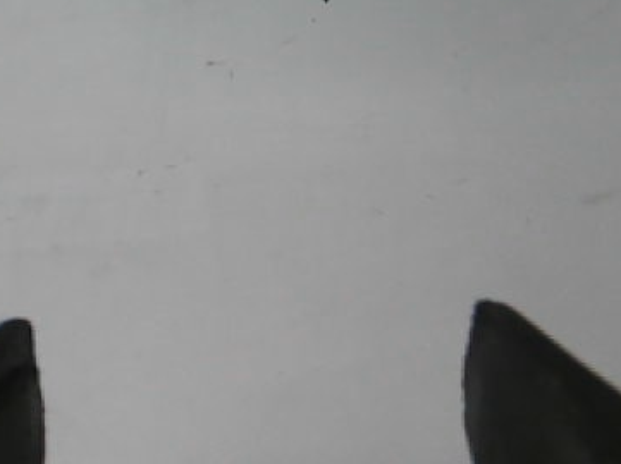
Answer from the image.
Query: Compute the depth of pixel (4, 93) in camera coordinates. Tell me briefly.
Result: Looks like 339 millimeters.
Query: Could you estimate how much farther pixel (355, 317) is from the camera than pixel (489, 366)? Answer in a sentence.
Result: Depth difference is 209 millimeters.
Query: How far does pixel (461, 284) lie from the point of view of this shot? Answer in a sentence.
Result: That's 322 millimeters.
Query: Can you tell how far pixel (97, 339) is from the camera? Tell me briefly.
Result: Approximately 311 millimeters.
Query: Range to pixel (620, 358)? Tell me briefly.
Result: 316 millimeters, roughly.
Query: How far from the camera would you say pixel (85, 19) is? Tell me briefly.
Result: Maybe 350 millimeters.
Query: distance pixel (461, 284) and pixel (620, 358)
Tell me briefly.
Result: Around 59 millimeters.
